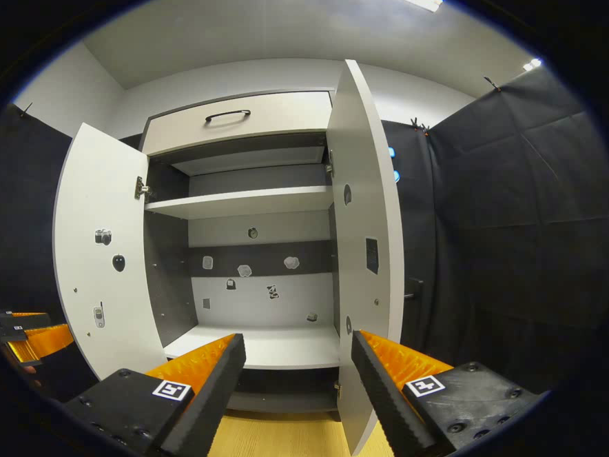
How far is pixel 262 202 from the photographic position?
0.547 ft

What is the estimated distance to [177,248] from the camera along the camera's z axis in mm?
191

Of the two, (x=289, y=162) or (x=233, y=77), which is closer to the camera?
(x=289, y=162)

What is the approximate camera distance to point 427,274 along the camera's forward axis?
0.302 metres

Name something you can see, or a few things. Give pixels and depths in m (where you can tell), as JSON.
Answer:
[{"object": "shoe cabinet", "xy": [238, 203]}, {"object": "dark handle", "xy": [244, 112], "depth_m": 0.138}]

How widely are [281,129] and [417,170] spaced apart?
265mm

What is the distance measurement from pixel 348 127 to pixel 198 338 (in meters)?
0.226

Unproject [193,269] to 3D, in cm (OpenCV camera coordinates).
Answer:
(-12.0, 4.9, 21.4)

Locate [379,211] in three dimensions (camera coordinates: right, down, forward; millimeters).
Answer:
(23, -6, 65)

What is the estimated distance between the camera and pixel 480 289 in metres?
0.210

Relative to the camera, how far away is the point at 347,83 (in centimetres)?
7.4

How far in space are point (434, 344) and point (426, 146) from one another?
0.380 m

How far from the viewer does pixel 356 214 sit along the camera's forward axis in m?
0.092

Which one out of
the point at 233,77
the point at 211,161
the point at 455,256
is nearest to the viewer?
the point at 211,161

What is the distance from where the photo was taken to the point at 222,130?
13.9 cm

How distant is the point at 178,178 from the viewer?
0.631 ft

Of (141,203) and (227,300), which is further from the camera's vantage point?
(227,300)

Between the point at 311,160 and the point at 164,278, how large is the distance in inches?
7.44
